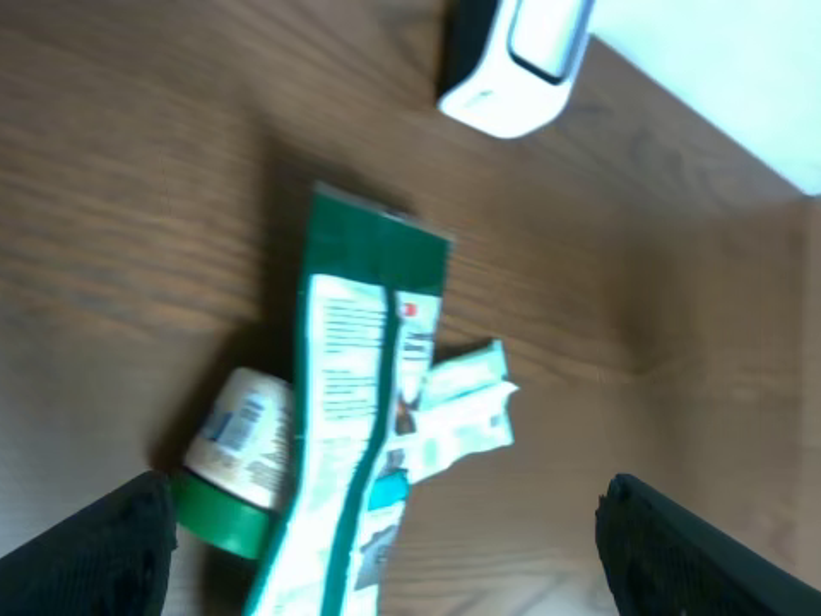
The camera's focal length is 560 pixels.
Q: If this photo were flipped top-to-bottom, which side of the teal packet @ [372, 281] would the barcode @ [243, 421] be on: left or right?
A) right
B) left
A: B
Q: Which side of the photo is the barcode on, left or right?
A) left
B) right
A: A
